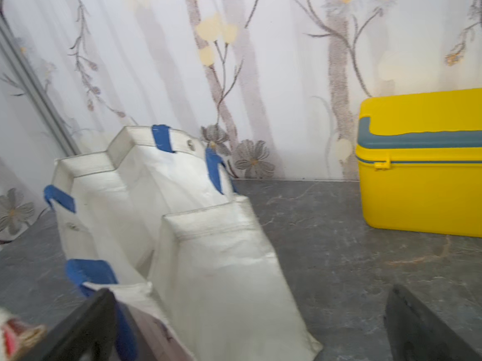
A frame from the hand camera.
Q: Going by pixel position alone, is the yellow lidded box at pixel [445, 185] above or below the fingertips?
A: Above.
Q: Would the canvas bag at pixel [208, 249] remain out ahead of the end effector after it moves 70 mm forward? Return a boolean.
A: True
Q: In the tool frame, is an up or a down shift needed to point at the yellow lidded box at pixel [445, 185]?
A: Down.
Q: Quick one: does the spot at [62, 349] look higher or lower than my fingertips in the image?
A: Lower.
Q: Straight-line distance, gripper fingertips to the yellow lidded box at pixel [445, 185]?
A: About 15.2 in.
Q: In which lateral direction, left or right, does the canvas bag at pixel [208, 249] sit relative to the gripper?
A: Left.
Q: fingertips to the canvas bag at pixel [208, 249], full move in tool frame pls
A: 1.3 in to the left, 3.7 in down, 4.6 in forward.
